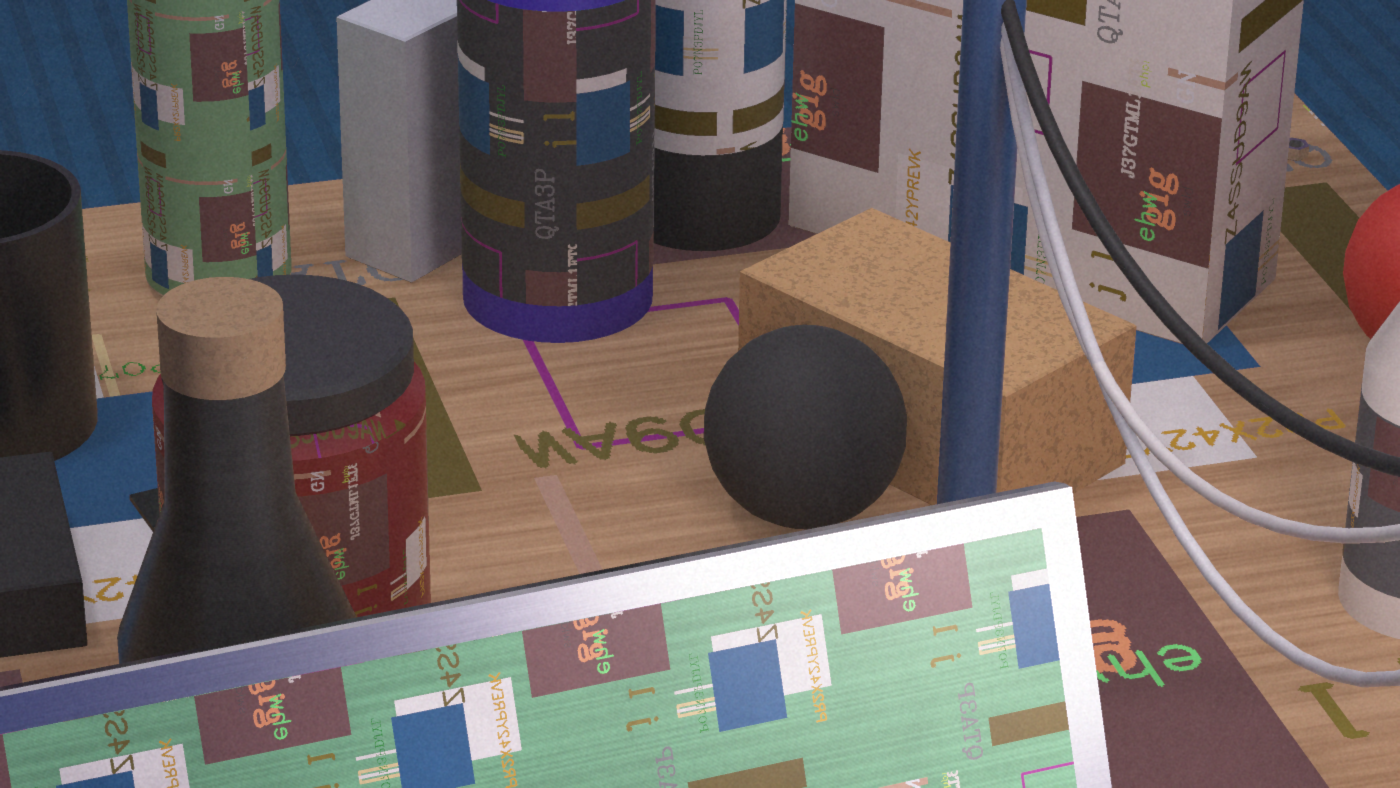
Depth of the box near (400, 135) from the viewer? Measure in centimeters. 138cm
How far from the camera would you say the spot at pixel (318, 238) is? Measure in centimeters. 144cm
Of the nut near (1298, 149) and the ball near (805, 426), which lies nearer to the camera? the ball
Given the spot at pixel (625, 671) and the spot at pixel (1262, 611), return the one farther from the camera. the spot at pixel (1262, 611)
depth of the spot at pixel (379, 403)
Measure in centimeters. 111cm
What is the depth value of the spot at pixel (1391, 386)? Measure in centimeters. 118cm
Tell me how far it is between the nut near (1298, 149) and the ball near (805, 426). Measure in centimeters. 36cm
